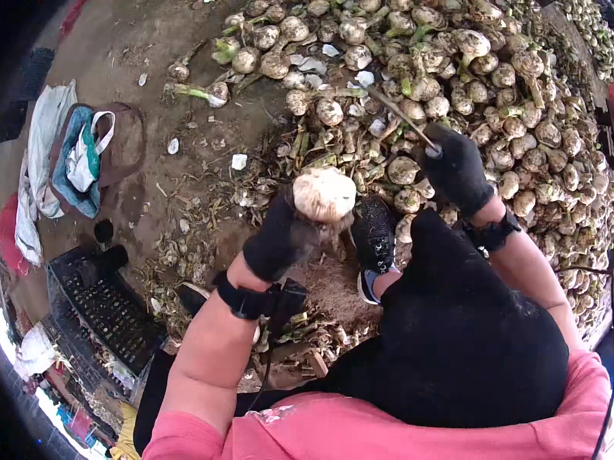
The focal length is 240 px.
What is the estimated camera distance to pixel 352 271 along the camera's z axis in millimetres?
507

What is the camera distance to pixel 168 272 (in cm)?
52.8

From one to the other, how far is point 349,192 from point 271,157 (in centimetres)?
29.1

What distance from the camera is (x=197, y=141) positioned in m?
0.47

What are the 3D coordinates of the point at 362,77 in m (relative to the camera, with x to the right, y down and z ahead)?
(0.100, -0.305, 0.389)

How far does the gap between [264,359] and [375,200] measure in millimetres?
494

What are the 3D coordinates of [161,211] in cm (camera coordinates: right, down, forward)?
(-37.0, -4.9, 51.3)

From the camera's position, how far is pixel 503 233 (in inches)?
8.24

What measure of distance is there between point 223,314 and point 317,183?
0.569 ft

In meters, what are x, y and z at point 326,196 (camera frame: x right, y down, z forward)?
(0.016, -0.028, 0.199)

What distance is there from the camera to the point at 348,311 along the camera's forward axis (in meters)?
0.54

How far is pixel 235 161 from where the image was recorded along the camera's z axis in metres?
0.47

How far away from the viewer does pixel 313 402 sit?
18.6cm

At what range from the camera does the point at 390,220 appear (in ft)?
1.46

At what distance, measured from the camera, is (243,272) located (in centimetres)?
24.6
